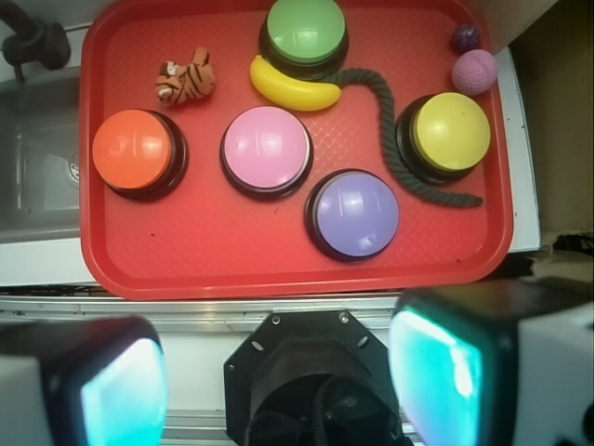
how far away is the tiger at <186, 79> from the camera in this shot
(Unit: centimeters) 26.8 cm.
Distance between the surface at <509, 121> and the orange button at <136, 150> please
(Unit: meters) 0.375 m.
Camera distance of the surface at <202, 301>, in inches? 11.1 in.
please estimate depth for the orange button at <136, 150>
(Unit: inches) 10.4 in.
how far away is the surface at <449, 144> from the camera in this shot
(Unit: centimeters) 26.6 cm.
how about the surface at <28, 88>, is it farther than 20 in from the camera No.
